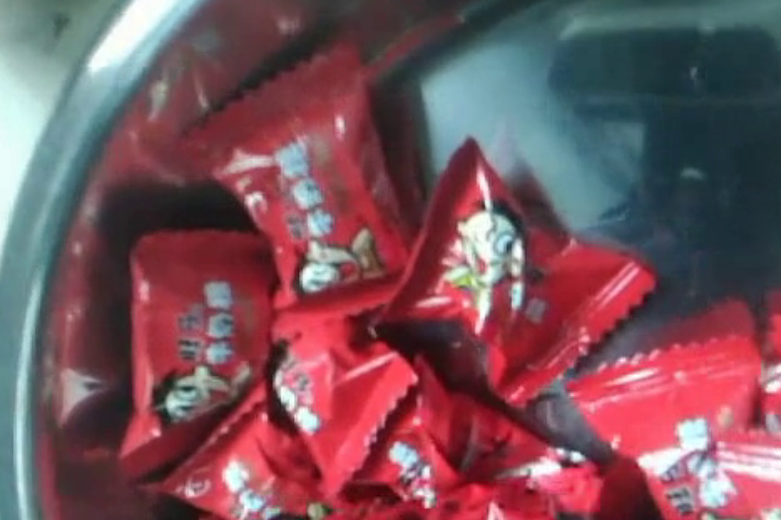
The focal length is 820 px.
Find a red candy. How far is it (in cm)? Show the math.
Pixel: (199, 308)
Endpoints: (192, 446), (204, 233)
Span in the image = √((204 − 192)² + (446 − 233)²) = 213 px
Physical span ≈ 3.6 cm
Depth = focal length × physical span / span in the image = 820 × 3.6 / 213 = 13.9 cm
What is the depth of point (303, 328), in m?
0.133
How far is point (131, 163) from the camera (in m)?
0.115
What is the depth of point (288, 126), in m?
0.119
